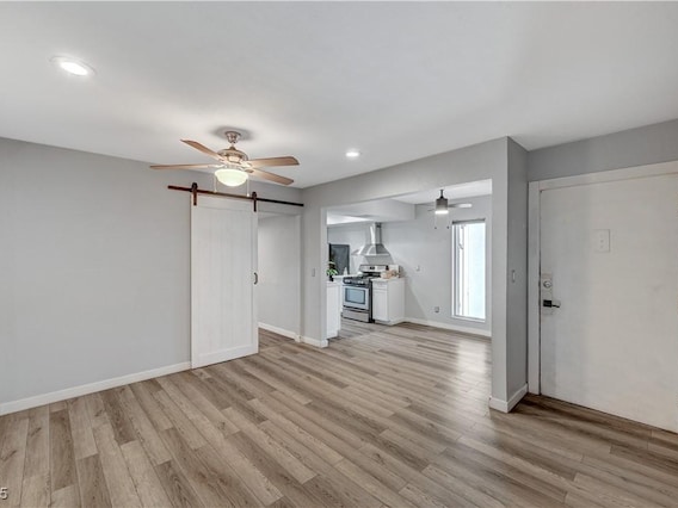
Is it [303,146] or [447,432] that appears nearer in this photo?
[447,432]

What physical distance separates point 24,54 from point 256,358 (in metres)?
3.79

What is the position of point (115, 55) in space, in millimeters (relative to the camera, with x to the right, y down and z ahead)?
(-1222, -1081, 1571)

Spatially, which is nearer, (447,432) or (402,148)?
(447,432)

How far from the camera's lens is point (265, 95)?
2.06 meters

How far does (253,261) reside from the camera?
4466 millimetres

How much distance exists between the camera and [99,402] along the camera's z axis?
9.49ft

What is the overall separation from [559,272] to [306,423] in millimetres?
2897

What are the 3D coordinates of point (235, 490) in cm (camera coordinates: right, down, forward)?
(-65, 149, 186)

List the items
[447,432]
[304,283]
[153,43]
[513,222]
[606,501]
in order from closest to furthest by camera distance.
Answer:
1. [153,43]
2. [606,501]
3. [447,432]
4. [513,222]
5. [304,283]

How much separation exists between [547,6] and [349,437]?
290 cm

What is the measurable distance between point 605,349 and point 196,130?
424 cm

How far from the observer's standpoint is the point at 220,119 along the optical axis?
240 centimetres

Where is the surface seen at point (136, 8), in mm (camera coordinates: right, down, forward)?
(-897, -1083, 1281)

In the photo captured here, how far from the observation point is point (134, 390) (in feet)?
10.4

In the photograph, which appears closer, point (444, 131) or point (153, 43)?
point (153, 43)

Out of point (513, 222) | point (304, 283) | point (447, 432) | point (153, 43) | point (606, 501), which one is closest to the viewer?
point (153, 43)

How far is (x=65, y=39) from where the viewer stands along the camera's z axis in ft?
4.74

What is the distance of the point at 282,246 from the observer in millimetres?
5447

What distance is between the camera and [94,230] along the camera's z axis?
3127 millimetres

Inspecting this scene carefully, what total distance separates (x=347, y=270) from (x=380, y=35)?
6.72 meters

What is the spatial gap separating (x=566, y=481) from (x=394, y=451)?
1.08 meters

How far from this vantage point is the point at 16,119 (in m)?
2.30
